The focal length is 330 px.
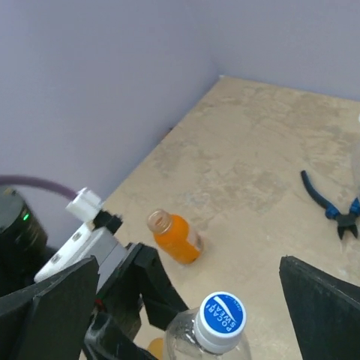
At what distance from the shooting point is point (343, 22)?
519mm

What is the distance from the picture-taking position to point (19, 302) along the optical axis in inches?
3.40

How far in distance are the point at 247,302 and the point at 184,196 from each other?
0.892 feet

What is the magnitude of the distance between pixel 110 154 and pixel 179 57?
30.3 centimetres

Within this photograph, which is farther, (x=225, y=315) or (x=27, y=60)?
(x=27, y=60)

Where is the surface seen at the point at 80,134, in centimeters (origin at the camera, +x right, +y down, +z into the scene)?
(-22.9, -10.5, 76.4)

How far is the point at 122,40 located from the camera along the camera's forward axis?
0.743m

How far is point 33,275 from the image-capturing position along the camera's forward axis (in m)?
0.271

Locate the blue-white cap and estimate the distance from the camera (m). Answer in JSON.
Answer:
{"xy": [221, 319], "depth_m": 0.195}

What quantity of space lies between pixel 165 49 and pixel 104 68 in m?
0.165

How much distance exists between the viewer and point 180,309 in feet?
0.939

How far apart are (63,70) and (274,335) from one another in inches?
25.07

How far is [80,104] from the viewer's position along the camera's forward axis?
2.429 feet

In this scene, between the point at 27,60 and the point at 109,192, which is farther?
the point at 109,192

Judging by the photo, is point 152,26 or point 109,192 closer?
point 152,26

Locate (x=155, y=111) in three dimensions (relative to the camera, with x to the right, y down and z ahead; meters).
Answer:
(-0.064, -0.178, 0.851)

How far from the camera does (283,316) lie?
1.483 ft

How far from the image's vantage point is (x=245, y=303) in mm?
492
